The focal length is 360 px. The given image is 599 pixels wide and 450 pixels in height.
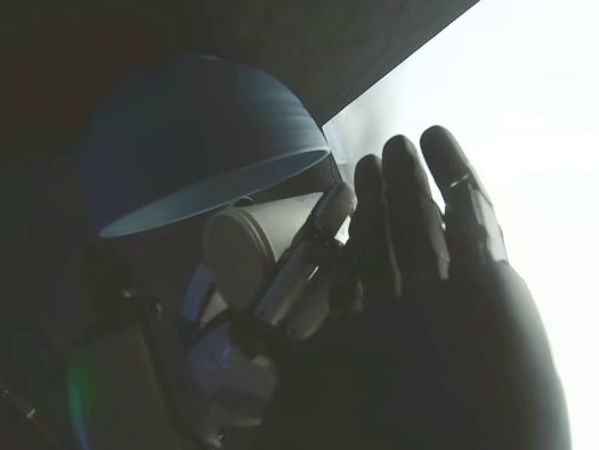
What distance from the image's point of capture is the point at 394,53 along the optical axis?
0.920 feet

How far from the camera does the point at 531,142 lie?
310mm

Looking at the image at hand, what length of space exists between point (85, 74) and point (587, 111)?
347mm

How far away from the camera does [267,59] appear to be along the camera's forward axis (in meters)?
0.22

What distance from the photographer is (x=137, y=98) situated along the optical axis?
0.17 meters

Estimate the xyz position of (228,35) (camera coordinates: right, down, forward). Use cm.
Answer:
(-3.4, -9.2, 17.9)

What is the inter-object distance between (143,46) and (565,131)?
12.69 inches

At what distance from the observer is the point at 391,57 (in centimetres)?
29.1

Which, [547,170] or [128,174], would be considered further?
[547,170]

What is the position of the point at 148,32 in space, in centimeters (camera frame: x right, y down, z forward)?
(-6.3, -8.1, 15.7)

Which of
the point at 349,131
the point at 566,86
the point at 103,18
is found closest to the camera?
the point at 103,18

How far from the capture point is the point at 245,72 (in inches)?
6.89

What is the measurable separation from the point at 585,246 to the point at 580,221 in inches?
1.10

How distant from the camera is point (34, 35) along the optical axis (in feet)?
0.46

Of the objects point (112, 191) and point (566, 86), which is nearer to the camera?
point (112, 191)

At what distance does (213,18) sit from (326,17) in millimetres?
63

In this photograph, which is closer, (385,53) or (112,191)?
(112,191)

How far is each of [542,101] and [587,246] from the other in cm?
15.0

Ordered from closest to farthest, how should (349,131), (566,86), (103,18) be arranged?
(103,18) < (566,86) < (349,131)

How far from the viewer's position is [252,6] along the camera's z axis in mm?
160

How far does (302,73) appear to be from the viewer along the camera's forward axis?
0.848 feet

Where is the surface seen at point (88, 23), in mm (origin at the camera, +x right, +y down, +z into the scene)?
(-78, -75, 141)

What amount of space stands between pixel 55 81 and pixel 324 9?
0.429 ft
